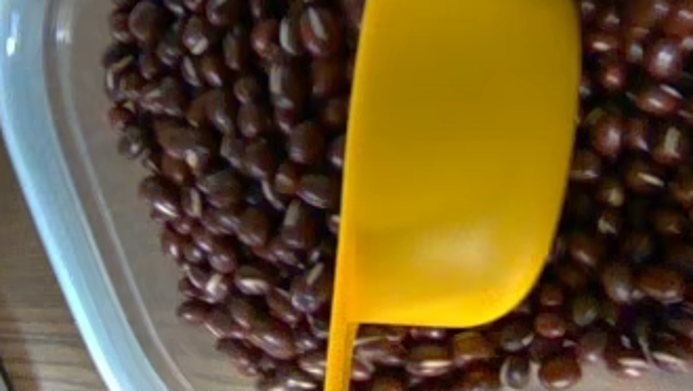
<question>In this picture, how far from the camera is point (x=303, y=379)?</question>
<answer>~133 mm</answer>
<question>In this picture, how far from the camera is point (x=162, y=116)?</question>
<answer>~131 mm</answer>
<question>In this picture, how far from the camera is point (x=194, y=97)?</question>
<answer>~128 mm</answer>
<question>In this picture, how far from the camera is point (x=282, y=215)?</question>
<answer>~125 mm</answer>
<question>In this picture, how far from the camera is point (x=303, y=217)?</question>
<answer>~121 mm</answer>
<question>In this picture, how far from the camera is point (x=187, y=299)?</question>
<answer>~140 mm</answer>
